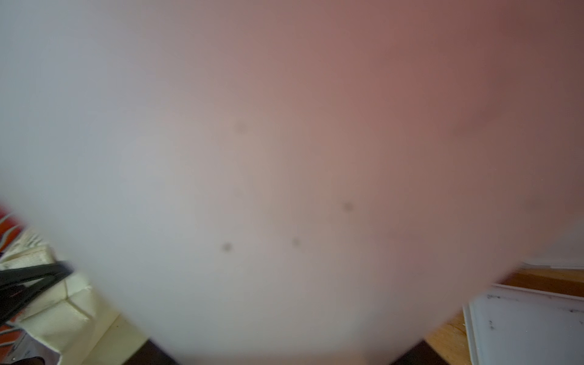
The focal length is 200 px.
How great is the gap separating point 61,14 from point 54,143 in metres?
0.032

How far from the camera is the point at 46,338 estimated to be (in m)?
0.191

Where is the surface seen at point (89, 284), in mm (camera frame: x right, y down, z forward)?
(-224, 114, 233)

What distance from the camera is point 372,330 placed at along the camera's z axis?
0.058m

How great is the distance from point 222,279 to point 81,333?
0.887 ft

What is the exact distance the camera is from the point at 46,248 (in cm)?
21.4

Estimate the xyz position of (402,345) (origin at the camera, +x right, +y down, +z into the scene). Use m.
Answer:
(0.034, 0.045, 0.059)

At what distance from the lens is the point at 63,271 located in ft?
0.711

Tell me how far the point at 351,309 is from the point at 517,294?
284 mm

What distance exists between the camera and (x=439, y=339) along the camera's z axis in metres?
0.238

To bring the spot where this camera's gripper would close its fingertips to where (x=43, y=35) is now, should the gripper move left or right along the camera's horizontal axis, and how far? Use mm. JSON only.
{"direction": "left", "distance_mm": 65}

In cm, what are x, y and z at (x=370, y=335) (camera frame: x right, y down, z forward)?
(2.4, 4.2, 5.7)

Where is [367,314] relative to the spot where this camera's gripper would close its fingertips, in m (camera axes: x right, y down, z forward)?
(0.023, -0.014, -0.037)

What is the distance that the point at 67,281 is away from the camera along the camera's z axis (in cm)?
21.9

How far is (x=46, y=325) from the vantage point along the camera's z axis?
0.643 feet

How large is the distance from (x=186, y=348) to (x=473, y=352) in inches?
12.07

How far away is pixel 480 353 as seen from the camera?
0.677 ft

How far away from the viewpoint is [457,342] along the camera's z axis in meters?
0.232

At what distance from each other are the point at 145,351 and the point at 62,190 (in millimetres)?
46
